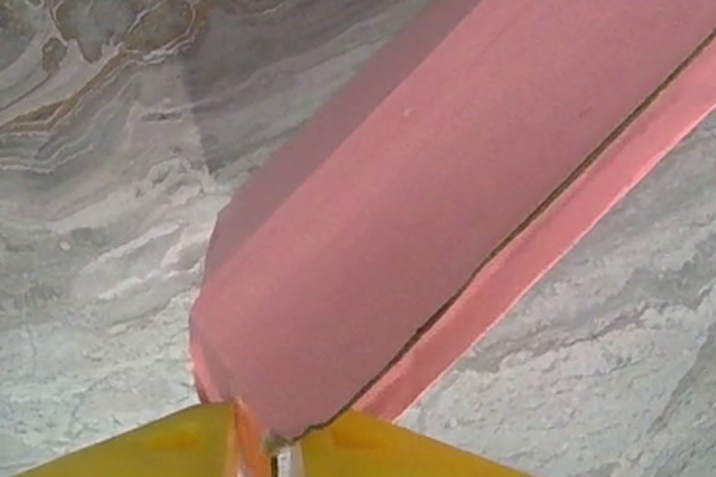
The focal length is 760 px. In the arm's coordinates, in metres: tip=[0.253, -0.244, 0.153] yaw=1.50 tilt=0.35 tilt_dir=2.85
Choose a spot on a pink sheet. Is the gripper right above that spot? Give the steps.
Pink sheet: pixel (366, 229)
Going straight down, the gripper lands at: (224, 228)
Offset right in the image: about 0.014 m
Offset up in the image: about 0.026 m
Image right, in the arm's axes = (cos(yaw), sin(yaw)) = (cos(1.50), sin(1.50)) = (0.071, 0.997)
Image up, in the arm's axes = (-sin(yaw), cos(yaw)) = (-0.997, 0.071)
Move = offset right * image right + offset up * image up = 0.014 * (0.071, 0.997) + 0.026 * (-0.997, 0.071) = (-0.025, 0.016) m
Goal = tip + move = (0.253, -0.244) + (-0.025, 0.016) = (0.228, -0.228) m
Distance to move = sqrt((-0.025)^2 + 0.016^2) = 0.030 m
Lined up (within 0.02 m)? 0.030 >= 0.02, so no
